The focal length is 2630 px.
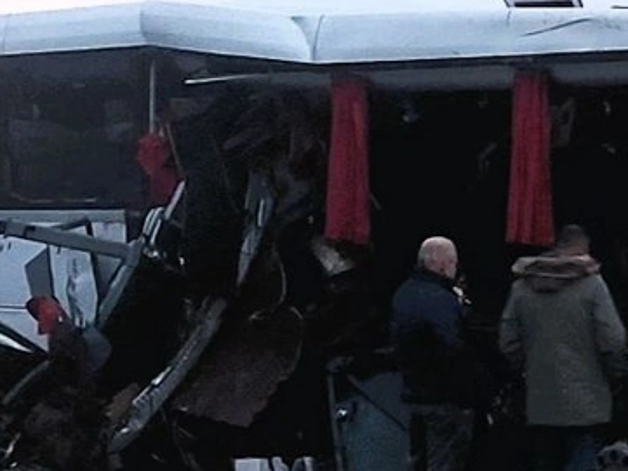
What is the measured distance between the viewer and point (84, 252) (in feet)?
53.9

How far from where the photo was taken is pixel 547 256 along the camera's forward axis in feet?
41.3

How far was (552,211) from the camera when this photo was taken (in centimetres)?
1463

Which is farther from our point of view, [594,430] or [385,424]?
[385,424]

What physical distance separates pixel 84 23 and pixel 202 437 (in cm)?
280

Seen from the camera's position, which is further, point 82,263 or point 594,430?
point 82,263

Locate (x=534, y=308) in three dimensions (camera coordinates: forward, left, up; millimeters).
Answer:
(12408, -1042, -345)

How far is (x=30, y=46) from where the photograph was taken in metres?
17.2

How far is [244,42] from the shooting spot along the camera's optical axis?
51.2 feet

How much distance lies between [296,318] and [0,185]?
2775 millimetres

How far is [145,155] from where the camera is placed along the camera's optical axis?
52.7 feet

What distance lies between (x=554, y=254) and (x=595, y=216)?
2499mm

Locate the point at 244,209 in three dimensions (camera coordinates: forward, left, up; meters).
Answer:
(15.83, 0.42, 0.16)

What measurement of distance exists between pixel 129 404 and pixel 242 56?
2.27 meters

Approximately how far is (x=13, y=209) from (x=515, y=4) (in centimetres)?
415

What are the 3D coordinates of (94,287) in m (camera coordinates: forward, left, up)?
(16.36, 1.36, -0.32)

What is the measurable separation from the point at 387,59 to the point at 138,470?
3.26 m

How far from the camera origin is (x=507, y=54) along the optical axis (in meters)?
14.4

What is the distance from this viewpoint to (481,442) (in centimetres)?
1461

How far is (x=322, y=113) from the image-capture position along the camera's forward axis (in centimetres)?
1548
